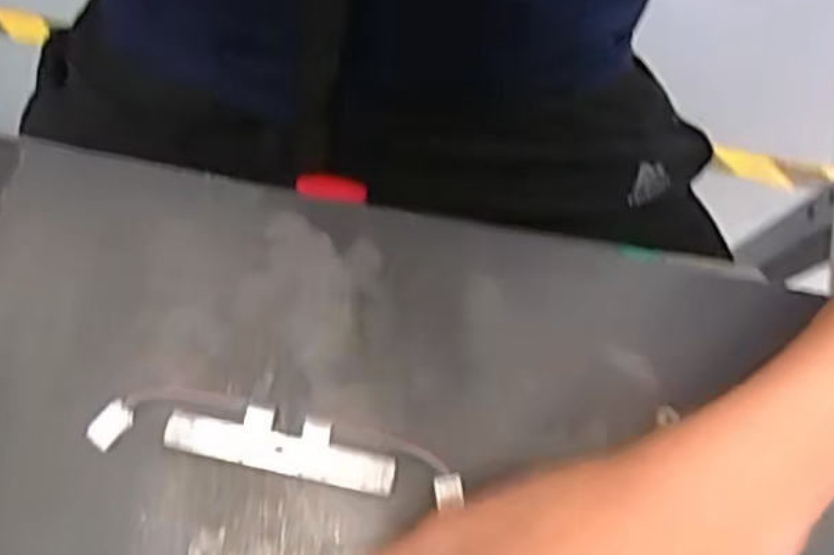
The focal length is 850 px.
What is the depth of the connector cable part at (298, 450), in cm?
36.4
